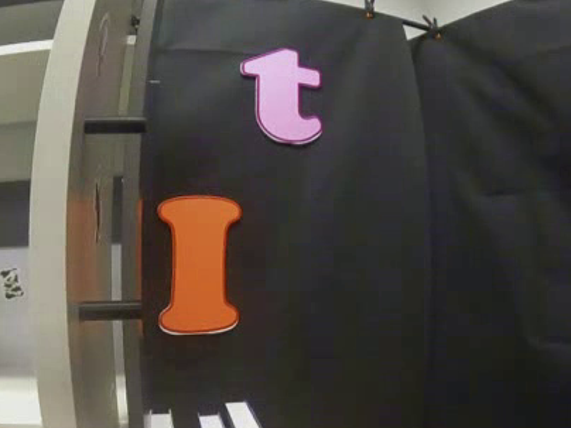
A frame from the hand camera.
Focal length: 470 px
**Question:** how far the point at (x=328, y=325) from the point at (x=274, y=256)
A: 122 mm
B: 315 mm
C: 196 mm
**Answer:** C

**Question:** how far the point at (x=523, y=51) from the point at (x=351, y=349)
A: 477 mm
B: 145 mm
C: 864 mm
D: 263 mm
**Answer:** C

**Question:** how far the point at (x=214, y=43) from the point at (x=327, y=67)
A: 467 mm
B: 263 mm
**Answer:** B

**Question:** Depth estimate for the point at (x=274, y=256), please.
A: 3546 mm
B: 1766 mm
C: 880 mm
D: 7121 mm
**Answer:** C

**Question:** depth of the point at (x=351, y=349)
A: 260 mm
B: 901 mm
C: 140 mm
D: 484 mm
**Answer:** B

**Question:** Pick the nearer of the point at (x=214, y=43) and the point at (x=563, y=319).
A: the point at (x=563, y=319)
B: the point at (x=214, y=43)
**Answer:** A

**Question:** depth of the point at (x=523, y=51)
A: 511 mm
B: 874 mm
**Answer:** B

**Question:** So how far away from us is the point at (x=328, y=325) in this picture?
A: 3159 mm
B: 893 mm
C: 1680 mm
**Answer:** B

